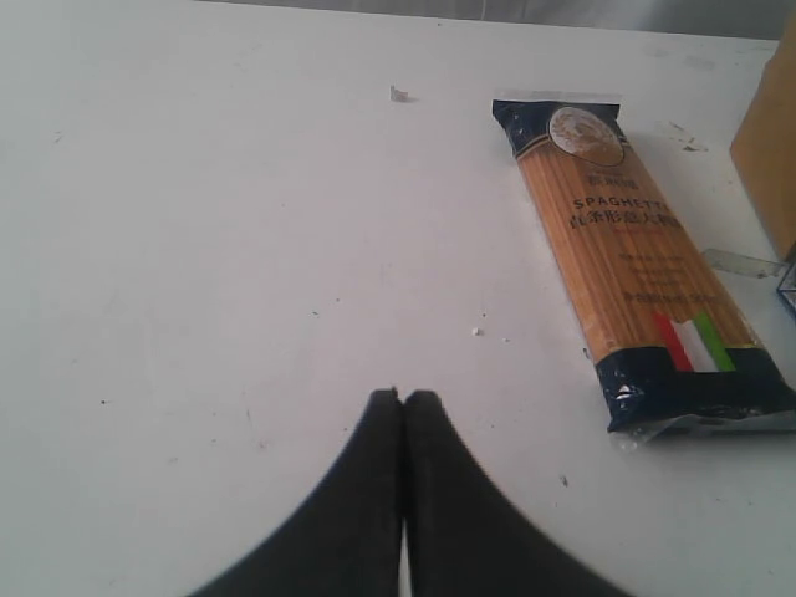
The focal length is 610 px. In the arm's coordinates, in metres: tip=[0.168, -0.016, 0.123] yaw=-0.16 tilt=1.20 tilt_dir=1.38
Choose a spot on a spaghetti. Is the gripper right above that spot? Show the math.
Spaghetti: pixel (634, 261)
Spot straight below the gripper: below the picture
Offset right in the picture ≈ 0.149 m
Offset up in the picture ≈ 0.203 m
Picture right, in the arm's axes = (cos(yaw), sin(yaw)) = (cos(-0.16), sin(-0.16)) = (0.987, -0.159)
Picture up, in the arm's axes = (-sin(yaw), cos(yaw)) = (0.159, 0.987)
Move = offset right * picture right + offset up * picture up = 0.149 * (0.987, -0.159) + 0.203 * (0.159, 0.987) = (0.179, 0.177) m
New position = tip + move = (0.168, -0.016) + (0.179, 0.177) = (0.347, 0.161) m
Length of the move = sqrt(0.179^2 + 0.177^2) = 0.252 m
Lined up (within 0.02 m)? 0.252 >= 0.02, so no
